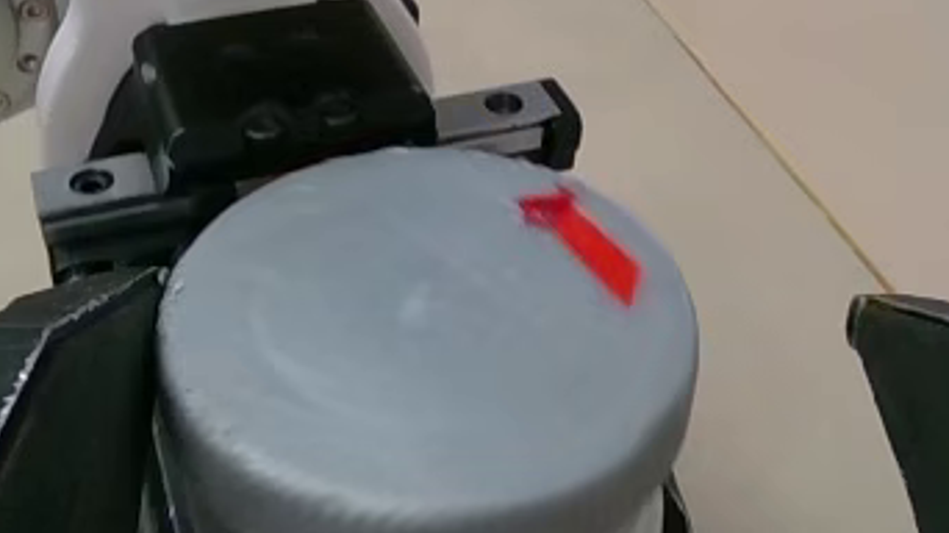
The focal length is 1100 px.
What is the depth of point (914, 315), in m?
0.092
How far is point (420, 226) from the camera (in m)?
0.106
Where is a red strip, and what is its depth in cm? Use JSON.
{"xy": [553, 215], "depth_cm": 10.9}
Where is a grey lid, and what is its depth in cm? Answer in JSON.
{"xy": [412, 395], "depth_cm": 8.9}
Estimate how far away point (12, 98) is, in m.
0.221
